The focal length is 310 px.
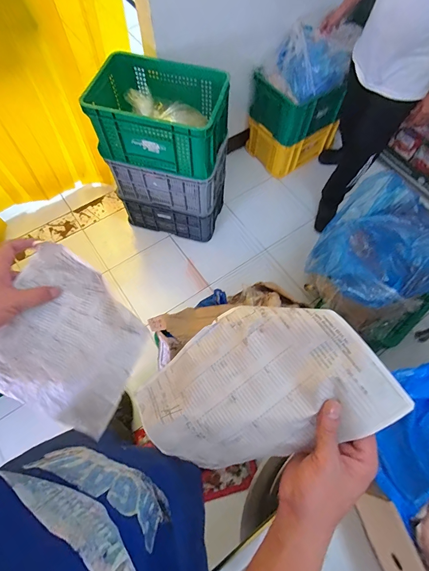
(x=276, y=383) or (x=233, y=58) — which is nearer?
(x=276, y=383)

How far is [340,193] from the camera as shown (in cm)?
166.7

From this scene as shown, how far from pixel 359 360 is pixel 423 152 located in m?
1.767

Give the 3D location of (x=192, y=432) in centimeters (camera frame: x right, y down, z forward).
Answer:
(-2.8, 18.1, 38.6)

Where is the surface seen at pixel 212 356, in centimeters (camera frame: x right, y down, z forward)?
(-0.2, 9.0, 39.5)

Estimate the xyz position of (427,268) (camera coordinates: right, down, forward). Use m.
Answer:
(0.780, -0.062, 1.147)

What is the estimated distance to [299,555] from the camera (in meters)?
0.311

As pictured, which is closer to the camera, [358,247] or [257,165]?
[358,247]

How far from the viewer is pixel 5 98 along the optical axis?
1439 millimetres

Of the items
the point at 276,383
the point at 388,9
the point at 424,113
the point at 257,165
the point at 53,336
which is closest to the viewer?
the point at 276,383

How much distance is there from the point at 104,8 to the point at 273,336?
5.074 ft

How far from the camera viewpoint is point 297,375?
36.6cm

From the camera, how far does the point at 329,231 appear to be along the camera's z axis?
4.400ft

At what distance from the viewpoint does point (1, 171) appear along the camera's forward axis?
1625 millimetres

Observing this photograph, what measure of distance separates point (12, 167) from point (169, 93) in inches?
37.78

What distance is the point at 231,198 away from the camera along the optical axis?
1.862m

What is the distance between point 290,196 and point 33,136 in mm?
1416

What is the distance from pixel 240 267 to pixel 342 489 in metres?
1.399

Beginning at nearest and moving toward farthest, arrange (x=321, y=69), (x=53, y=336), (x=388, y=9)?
(x=53, y=336) → (x=388, y=9) → (x=321, y=69)

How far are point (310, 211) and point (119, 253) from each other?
1086mm

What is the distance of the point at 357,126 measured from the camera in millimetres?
1705

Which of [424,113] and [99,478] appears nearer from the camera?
[99,478]

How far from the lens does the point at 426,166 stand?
5.420ft
